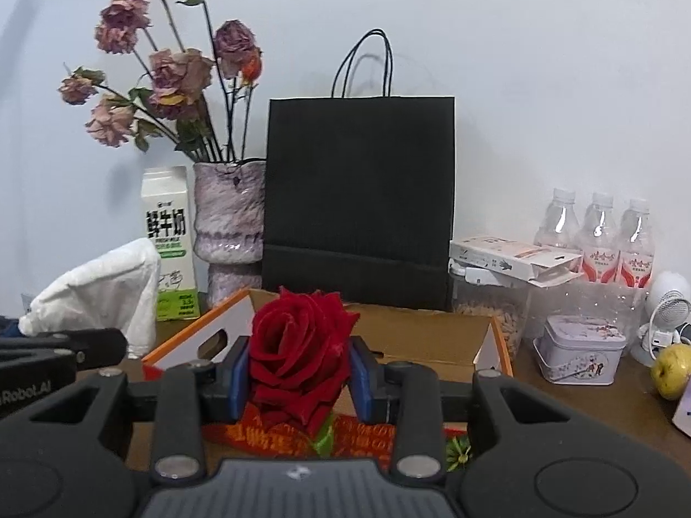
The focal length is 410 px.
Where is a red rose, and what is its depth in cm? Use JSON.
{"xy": [300, 368], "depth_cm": 12.4}
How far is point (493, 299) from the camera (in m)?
0.469
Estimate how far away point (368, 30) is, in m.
0.552
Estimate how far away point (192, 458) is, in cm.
5.9
